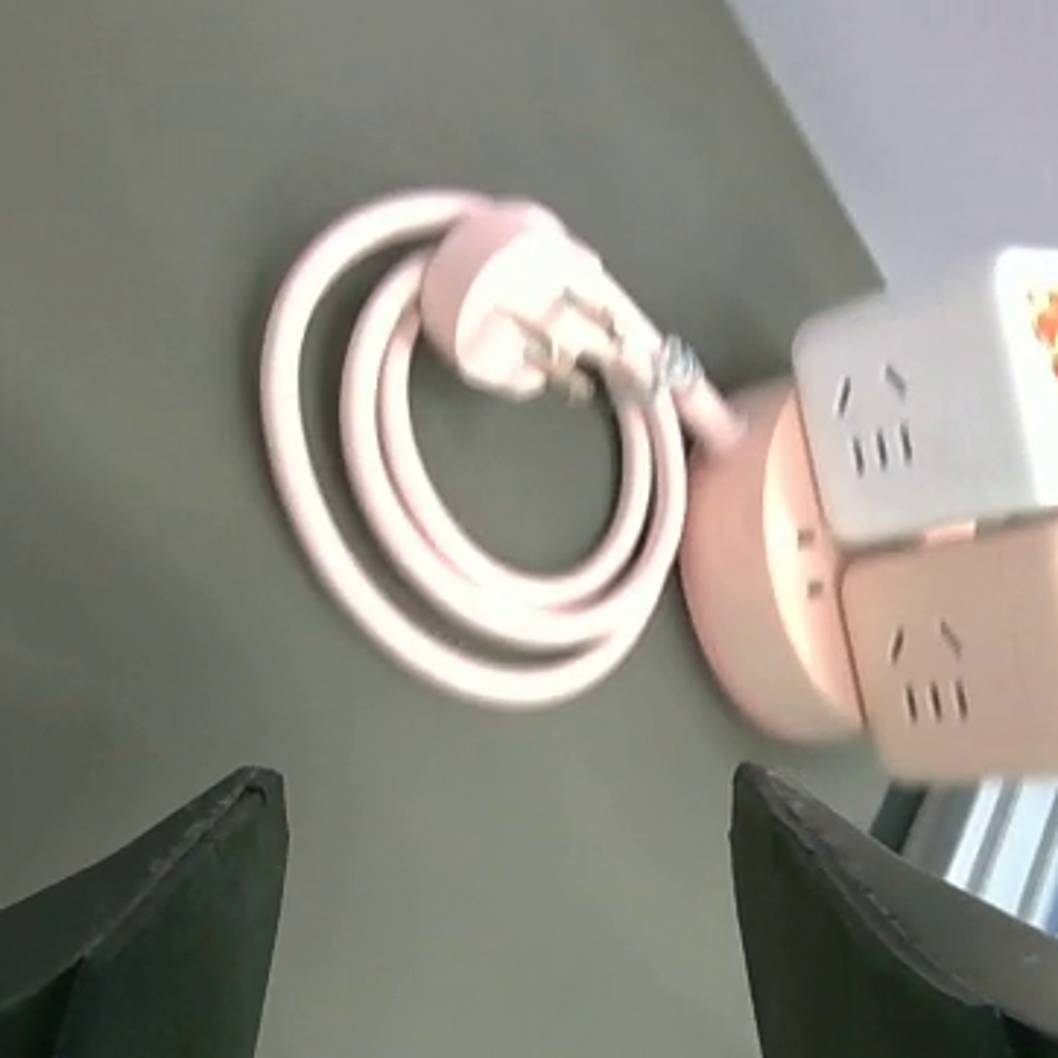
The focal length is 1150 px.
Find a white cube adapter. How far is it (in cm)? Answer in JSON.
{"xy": [980, 398], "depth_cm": 24.7}
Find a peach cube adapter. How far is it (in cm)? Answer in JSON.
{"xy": [1024, 635], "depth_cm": 24.9}
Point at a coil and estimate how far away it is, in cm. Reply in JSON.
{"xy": [524, 682], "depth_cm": 25.1}
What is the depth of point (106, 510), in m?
0.200
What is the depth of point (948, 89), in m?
0.372
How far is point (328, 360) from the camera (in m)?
0.233
